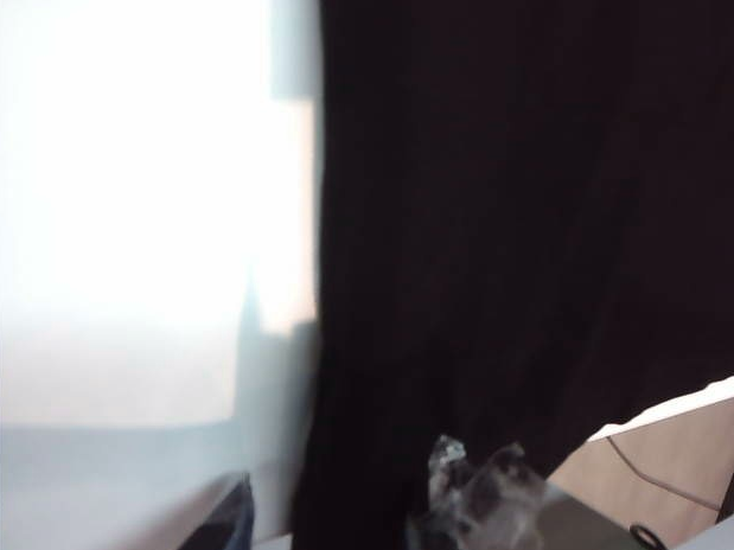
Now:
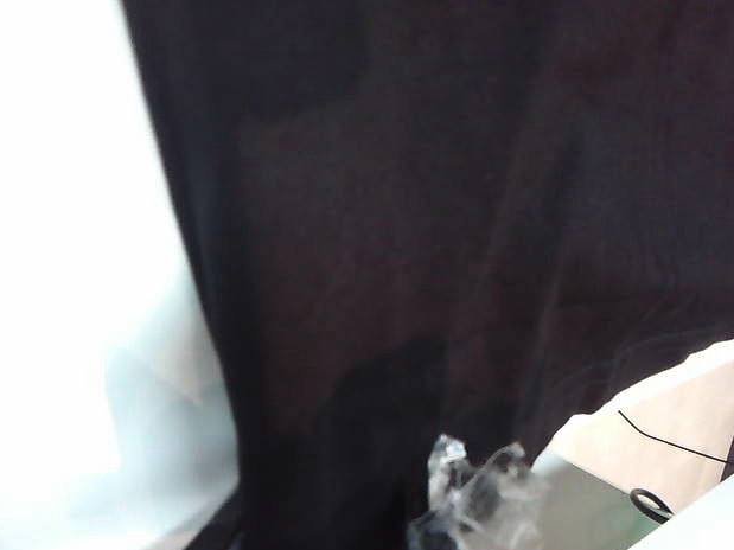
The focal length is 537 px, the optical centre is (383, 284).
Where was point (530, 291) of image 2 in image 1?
[582, 304]
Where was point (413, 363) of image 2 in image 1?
[482, 355]
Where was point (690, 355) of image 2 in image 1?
[710, 383]
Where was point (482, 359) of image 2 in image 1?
[536, 361]
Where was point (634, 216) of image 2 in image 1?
[674, 247]
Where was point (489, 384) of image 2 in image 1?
[539, 385]
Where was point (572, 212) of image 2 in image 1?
[623, 238]
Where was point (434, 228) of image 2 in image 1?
[514, 237]
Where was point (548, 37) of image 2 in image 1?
[620, 85]
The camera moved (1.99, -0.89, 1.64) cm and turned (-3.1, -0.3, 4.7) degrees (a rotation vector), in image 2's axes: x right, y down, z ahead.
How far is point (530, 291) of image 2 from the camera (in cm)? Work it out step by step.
Same point in image 1: (582, 304)
Lens distortion: small
With the camera's turn undone = (582, 304) rotated by (3.1, 0.3, -4.7) degrees = (585, 258)
Disparity in x = 585 - 530 = 55 px
Pixels from centre = 585 - 383 = 202 px
Depth = (focal length * move right - pixels from centre * move ahead) / disparity = (537 * 1.99 - 202 * 1.64) / 55 = (1068.63 - 331.28) / 55 = 737.35 / 55 = 13.4 cm
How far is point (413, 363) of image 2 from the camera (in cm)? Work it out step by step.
Same point in image 1: (482, 355)
Lens distortion: small
With the camera's turn undone = (482, 355) rotated by (3.1, 0.3, -4.7) degrees = (489, 317)
Disparity in x = 489 - 413 = 76 px
Pixels from centre = 489 - 383 = 106 px
Depth = (focal length * move right - pixels from centre * move ahead) / disparity = (537 * 1.99 - 106 * 1.64) / 76 = (1068.63 - 173.84) / 76 = 894.79 / 76 = 11.8 cm
